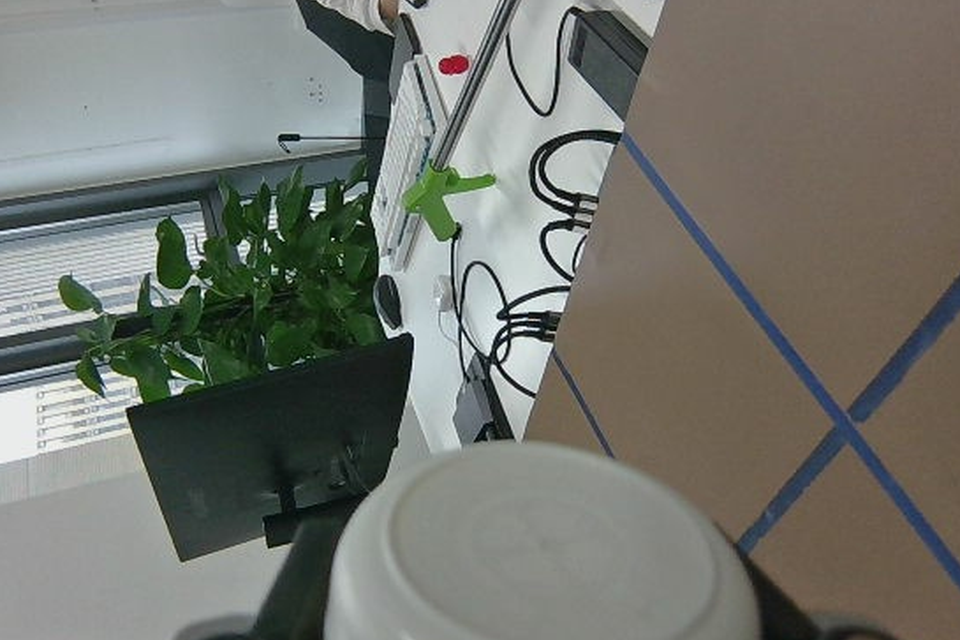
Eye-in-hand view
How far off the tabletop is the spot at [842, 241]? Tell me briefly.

Measured up from the tabletop, the spot at [842, 241] is at 0.0 centimetres.

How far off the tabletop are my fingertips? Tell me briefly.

The fingertips are 24.8 centimetres off the tabletop.

